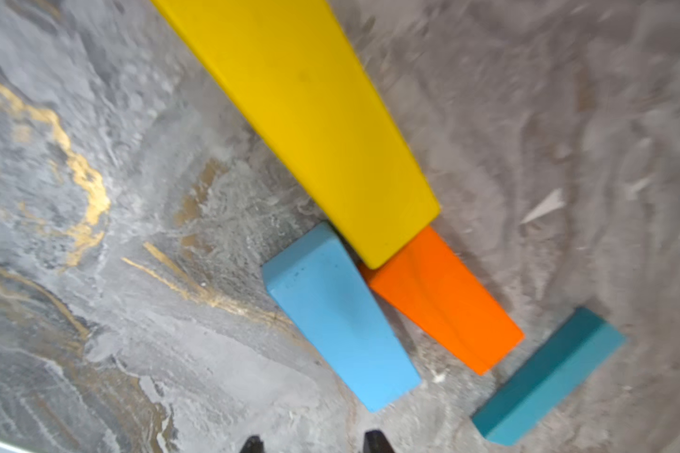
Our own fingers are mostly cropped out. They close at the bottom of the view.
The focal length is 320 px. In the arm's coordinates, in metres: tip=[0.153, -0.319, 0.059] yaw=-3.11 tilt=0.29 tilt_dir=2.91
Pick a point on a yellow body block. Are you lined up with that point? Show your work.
Yellow body block: pixel (258, 26)
Spot straight below the gripper: (285, 339)
Error right in the picture: about -0.004 m
Error up in the picture: about 0.098 m
Picture right, in the arm's axes = (cos(yaw), sin(yaw)) = (cos(-3.11), sin(-3.11)) = (-1.000, -0.032)
Picture up, in the arm's axes = (-sin(yaw), cos(yaw)) = (0.032, -1.000)
Move = error right * picture right + error up * picture up = -0.004 * (-1.000, -0.032) + 0.098 * (0.032, -1.000) = (0.007, -0.098) m
Goal = tip + move = (0.153, -0.319) + (0.007, -0.098) = (0.160, -0.417) m
Distance to move = sqrt(0.007^2 + (-0.098)^2) = 0.098 m
Lined up (within 0.02 m)? 0.098 >= 0.02, so no
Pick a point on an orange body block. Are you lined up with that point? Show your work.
Orange body block: pixel (425, 281)
Spot straight below the gripper: (285, 339)
Error right in the picture: about 0.051 m
Error up in the picture: about 0.027 m
Picture right, in the arm's axes = (cos(yaw), sin(yaw)) = (cos(-3.11), sin(-3.11)) = (-1.000, -0.032)
Picture up, in the arm's axes = (-sin(yaw), cos(yaw)) = (0.032, -1.000)
Move = error right * picture right + error up * picture up = 0.051 * (-1.000, -0.032) + 0.027 * (0.032, -1.000) = (-0.050, -0.029) m
Goal = tip + move = (0.153, -0.319) + (-0.050, -0.029) = (0.103, -0.348) m
Distance to move = sqrt((-0.050)^2 + (-0.029)^2) = 0.058 m
Lined up (within 0.02 m)? 0.058 >= 0.02, so no
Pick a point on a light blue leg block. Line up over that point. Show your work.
Light blue leg block: pixel (315, 284)
Spot straight below the gripper: (285, 339)
Error right in the picture: about 0.008 m
Error up in the picture: about 0.034 m
Picture right, in the arm's axes = (cos(yaw), sin(yaw)) = (cos(-3.11), sin(-3.11)) = (-1.000, -0.032)
Picture up, in the arm's axes = (-sin(yaw), cos(yaw)) = (0.032, -1.000)
Move = error right * picture right + error up * picture up = 0.008 * (-1.000, -0.032) + 0.034 * (0.032, -1.000) = (-0.007, -0.034) m
Goal = tip + move = (0.153, -0.319) + (-0.007, -0.034) = (0.146, -0.353) m
Distance to move = sqrt((-0.007)^2 + (-0.034)^2) = 0.035 m
Lined up before the move (within 0.02 m)? 0.035 >= 0.02, so no
